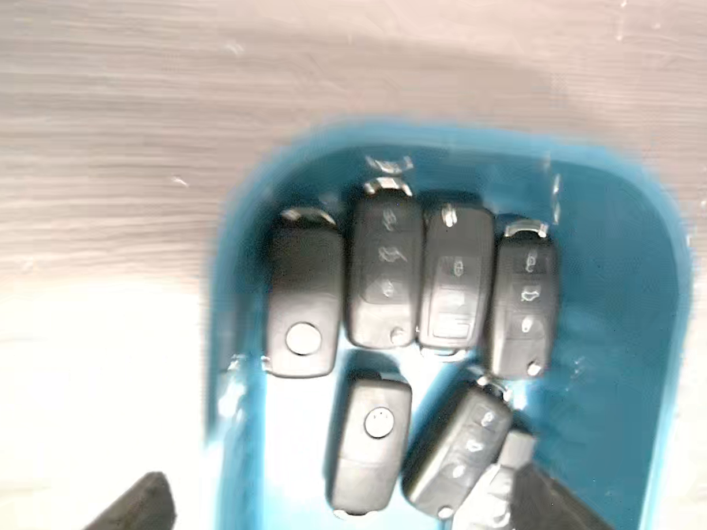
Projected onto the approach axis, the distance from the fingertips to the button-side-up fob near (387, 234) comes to 3.4 in.
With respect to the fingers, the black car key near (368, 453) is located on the right.
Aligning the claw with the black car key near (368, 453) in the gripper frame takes 0.6 in right and 2.2 in down.
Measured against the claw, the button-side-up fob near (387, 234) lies right.
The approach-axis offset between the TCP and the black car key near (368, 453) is 2.3 in.
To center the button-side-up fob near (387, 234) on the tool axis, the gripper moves 0.8 in right and 1.2 in up.
